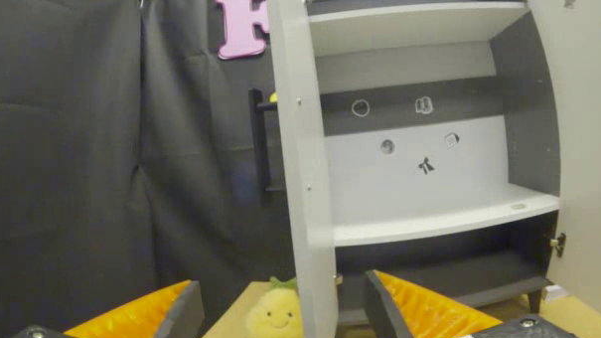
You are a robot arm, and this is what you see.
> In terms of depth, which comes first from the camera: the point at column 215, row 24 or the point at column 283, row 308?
The point at column 283, row 308
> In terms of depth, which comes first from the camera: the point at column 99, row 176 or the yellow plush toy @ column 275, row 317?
The yellow plush toy @ column 275, row 317
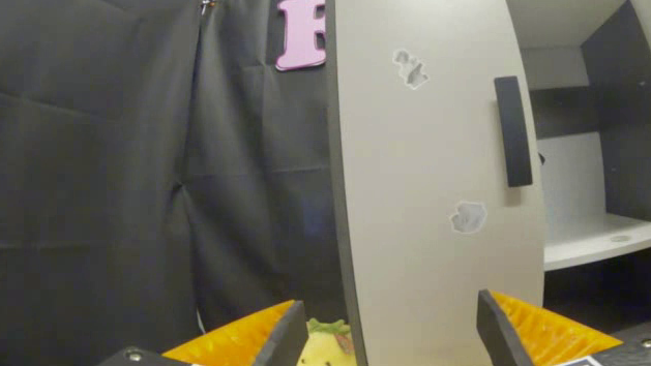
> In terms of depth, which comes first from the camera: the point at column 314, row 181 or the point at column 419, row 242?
The point at column 419, row 242
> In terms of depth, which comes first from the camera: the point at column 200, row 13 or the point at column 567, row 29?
The point at column 567, row 29
